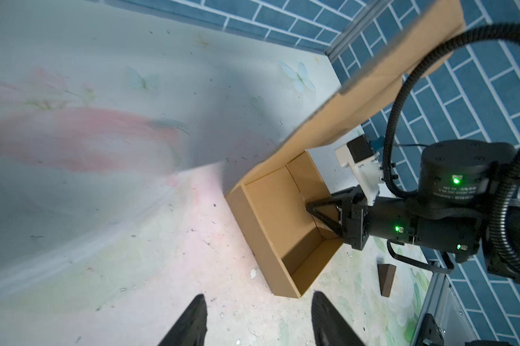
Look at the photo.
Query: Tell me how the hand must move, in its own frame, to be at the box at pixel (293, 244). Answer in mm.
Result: Shift 55 millimeters to the right, 134 millimeters down and 178 millimeters forward.
